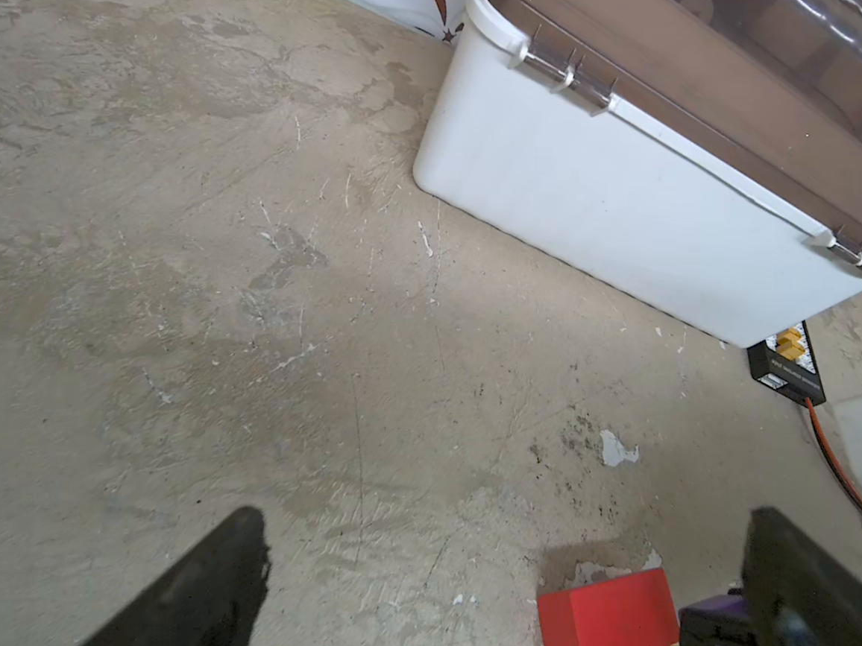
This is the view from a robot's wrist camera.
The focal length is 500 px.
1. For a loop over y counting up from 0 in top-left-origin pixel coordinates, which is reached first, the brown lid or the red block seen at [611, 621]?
the brown lid
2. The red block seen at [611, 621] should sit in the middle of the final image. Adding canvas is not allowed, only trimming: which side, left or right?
left
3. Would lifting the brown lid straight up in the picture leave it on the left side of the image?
no
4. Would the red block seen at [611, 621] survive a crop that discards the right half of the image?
no
